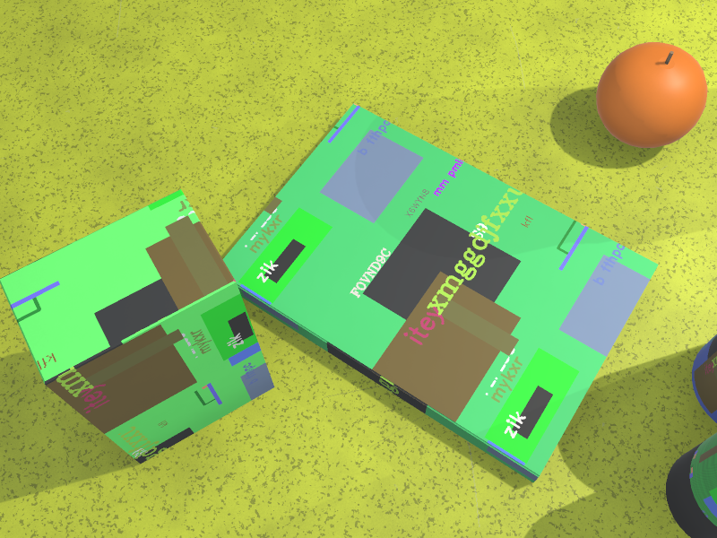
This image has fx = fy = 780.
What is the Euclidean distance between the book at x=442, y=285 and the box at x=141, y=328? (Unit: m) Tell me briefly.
Straight line: 0.223 meters.
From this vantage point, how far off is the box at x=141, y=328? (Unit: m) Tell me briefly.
0.349 meters.
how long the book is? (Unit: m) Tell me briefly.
Around 0.243 meters long.
